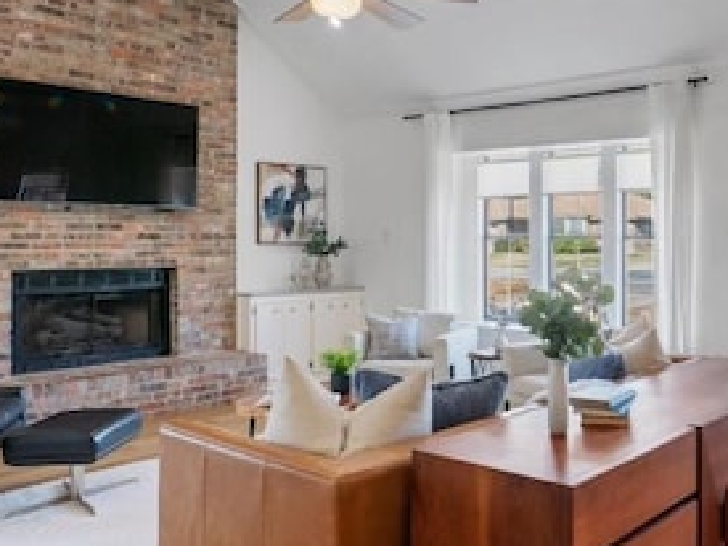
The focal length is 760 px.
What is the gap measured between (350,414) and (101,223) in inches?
188

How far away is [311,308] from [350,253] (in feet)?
2.90

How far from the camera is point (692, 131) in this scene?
16.9 ft

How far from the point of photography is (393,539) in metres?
2.15

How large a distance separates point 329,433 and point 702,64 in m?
4.29

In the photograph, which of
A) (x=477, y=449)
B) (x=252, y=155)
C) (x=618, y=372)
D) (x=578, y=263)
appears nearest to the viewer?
(x=477, y=449)

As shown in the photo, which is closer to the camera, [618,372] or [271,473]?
[271,473]

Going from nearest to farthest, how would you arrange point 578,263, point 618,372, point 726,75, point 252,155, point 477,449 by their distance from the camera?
point 477,449 → point 618,372 → point 726,75 → point 578,263 → point 252,155

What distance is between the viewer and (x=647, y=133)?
561 centimetres

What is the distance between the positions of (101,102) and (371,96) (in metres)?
2.35

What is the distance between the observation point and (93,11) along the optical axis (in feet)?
21.5

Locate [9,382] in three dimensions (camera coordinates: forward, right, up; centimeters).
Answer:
(592, -233, -74)

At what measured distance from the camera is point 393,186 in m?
7.70

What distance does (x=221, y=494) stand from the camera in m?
2.46

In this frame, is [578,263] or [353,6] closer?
[353,6]

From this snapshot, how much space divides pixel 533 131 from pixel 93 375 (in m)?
3.94

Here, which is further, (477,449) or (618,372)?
(618,372)

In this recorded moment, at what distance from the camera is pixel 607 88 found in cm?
582

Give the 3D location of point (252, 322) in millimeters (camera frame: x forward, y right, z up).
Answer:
(7219, -917, -431)

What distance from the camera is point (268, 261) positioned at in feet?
25.2

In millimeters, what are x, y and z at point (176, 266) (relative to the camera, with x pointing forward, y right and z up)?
(7027, -1519, 68)

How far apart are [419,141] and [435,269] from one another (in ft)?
4.21

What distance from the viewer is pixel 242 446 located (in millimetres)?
2401
